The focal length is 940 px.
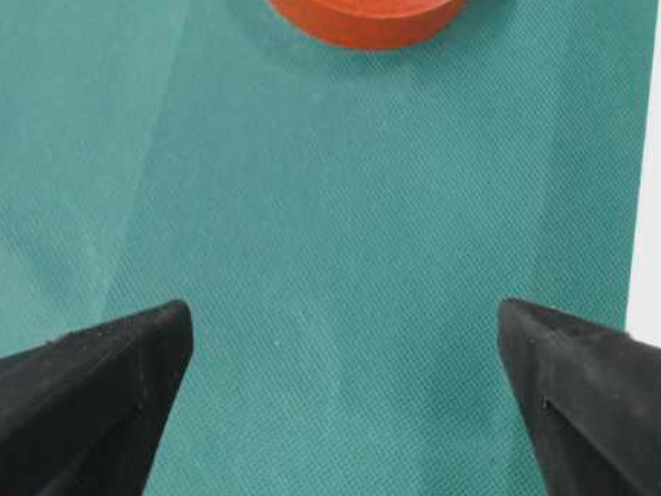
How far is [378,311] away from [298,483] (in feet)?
0.172

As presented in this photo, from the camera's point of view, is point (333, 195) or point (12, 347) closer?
point (12, 347)

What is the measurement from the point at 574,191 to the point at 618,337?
0.163 meters

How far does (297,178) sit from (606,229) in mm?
93

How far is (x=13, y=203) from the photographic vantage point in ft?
0.862

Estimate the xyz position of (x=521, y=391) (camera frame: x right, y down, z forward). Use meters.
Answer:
(0.029, 0.022, 0.144)

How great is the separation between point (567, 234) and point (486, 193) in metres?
0.027

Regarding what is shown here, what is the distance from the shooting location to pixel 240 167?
0.273 meters

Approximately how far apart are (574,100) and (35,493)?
231 mm

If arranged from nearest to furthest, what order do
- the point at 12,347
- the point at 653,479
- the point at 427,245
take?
1. the point at 653,479
2. the point at 12,347
3. the point at 427,245

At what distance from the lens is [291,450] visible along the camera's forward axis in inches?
9.79

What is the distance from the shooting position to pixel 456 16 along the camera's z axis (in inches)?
11.64

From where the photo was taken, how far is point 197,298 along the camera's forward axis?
25.9 cm

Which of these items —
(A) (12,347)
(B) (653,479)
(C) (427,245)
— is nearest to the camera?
(B) (653,479)

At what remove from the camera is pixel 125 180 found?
0.268m

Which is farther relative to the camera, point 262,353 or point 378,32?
point 378,32

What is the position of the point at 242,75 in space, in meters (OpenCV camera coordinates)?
(-0.026, -0.051, 0.282)

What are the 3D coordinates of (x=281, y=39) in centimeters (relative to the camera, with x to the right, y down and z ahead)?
(-1.5, -6.3, 28.7)

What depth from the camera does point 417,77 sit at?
288 millimetres

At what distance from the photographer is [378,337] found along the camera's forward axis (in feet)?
0.856

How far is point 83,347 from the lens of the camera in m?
0.122

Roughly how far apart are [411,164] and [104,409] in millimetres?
176

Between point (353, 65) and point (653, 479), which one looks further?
point (353, 65)
